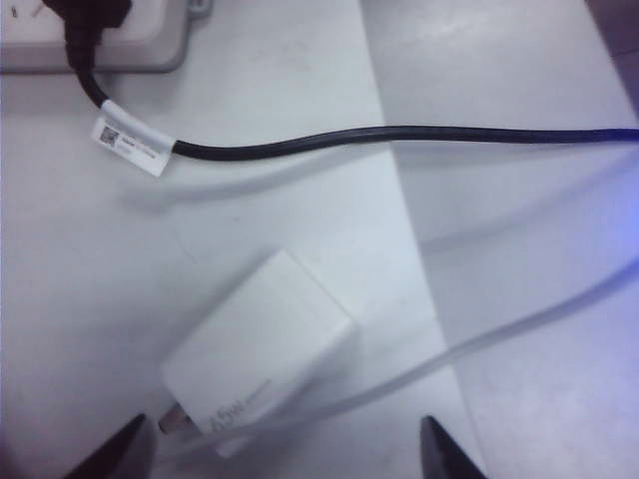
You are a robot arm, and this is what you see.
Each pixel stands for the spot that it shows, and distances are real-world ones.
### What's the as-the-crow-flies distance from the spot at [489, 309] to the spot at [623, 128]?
4.8 inches

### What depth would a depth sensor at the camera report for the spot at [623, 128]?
9.6 inches

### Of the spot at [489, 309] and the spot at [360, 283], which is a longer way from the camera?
the spot at [489, 309]

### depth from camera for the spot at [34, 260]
8.8 inches

